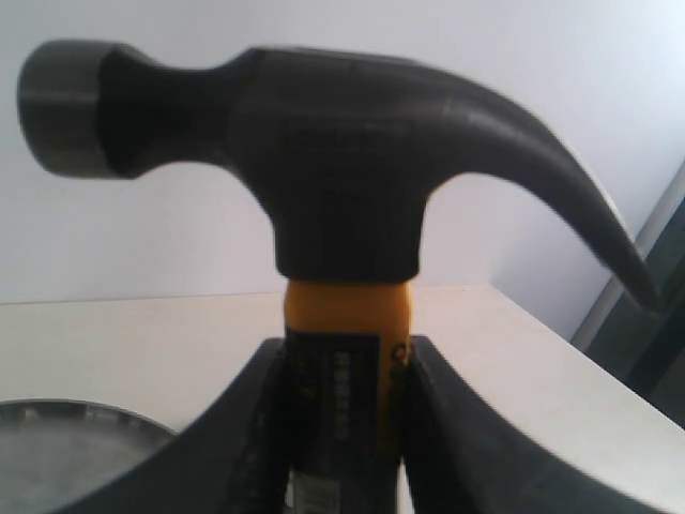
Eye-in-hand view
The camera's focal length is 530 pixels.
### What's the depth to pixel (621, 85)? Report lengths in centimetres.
86.3

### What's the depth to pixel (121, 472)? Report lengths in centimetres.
37.4

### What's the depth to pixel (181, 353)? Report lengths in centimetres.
51.1

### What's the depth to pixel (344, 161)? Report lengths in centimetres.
7.9

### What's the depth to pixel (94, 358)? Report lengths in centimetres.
46.6

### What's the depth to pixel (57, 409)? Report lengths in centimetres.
38.6

